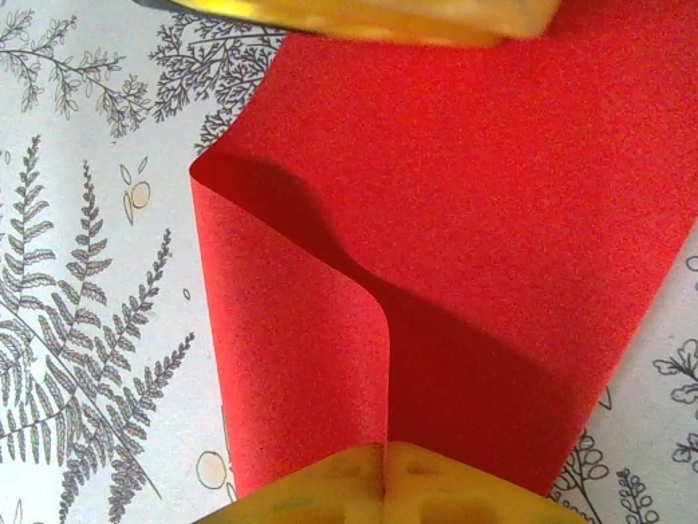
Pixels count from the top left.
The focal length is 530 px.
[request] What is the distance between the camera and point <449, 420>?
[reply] approx. 8.9 cm
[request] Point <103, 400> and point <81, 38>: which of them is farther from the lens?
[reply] point <81, 38>
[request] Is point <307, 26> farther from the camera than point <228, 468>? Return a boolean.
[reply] false
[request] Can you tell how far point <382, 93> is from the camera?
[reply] approx. 10.7 cm
